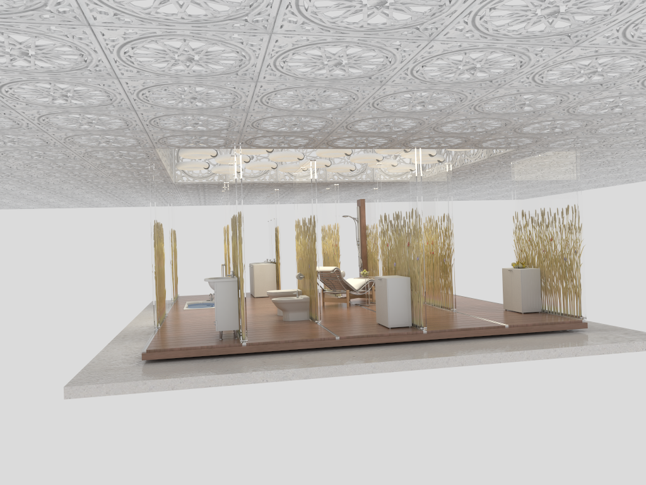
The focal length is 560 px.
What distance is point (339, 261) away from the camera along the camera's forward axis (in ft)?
42.1

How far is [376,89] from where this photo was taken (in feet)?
18.5

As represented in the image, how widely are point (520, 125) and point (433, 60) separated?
342 centimetres

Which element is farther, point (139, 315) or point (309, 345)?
point (139, 315)

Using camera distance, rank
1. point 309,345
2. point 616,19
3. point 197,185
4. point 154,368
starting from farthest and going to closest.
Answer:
point 197,185, point 309,345, point 154,368, point 616,19

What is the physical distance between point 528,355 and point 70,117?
20.3 feet

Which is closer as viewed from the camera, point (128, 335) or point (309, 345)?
point (309, 345)

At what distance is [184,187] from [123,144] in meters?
6.13

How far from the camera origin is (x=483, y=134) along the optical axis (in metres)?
8.30

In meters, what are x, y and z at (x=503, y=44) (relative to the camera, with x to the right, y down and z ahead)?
(1.43, -1.57, 4.44)

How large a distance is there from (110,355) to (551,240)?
686cm

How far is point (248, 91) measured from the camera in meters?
5.56

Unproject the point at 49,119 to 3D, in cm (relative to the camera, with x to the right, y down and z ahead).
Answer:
(-315, -141, 644)

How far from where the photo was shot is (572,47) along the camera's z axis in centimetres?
455

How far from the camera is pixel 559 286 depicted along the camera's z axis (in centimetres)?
876

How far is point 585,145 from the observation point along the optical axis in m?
9.62

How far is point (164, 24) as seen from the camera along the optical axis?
151 inches

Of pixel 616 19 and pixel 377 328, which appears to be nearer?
pixel 616 19

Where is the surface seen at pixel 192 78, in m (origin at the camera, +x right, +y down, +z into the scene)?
(-1.18, -1.48, 5.06)

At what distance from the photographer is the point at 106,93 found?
17.9ft

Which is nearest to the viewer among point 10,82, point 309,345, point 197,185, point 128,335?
point 10,82

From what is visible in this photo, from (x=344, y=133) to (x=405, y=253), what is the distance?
1.99 m

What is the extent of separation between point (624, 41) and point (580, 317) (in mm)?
4921
